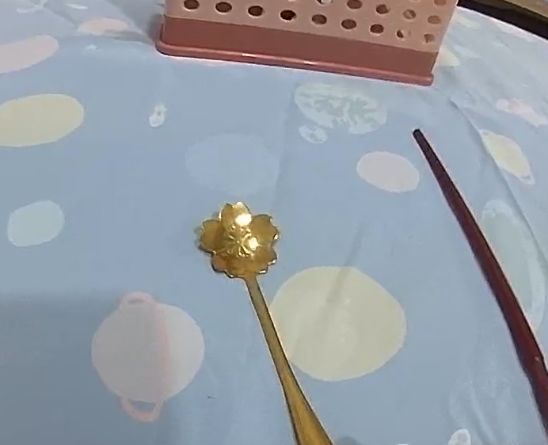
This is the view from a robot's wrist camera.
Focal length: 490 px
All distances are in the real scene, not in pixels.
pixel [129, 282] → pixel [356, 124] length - 14.8 centimeters.
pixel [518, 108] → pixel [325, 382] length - 28.3 centimeters.
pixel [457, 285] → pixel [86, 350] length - 13.7 centimeters.
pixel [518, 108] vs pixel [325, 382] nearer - Pixel [325, 382].
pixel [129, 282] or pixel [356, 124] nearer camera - Pixel [129, 282].
